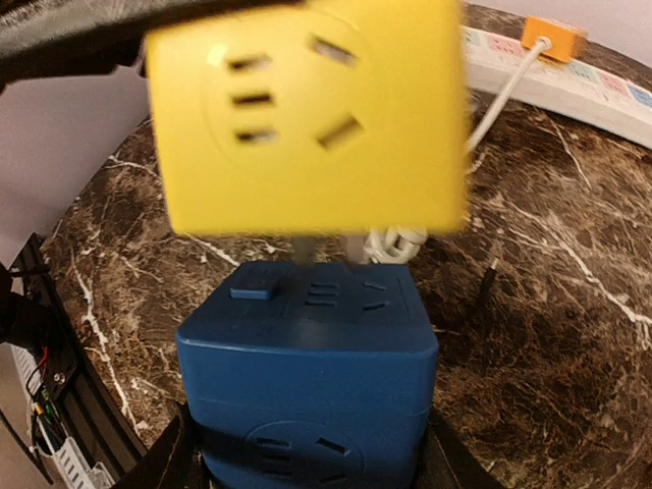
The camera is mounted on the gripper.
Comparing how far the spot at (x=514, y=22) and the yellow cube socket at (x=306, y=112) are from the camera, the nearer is the yellow cube socket at (x=306, y=112).
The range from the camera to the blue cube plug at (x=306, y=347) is 2.7 in.
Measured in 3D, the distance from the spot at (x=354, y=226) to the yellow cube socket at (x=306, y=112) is 0.8 in.
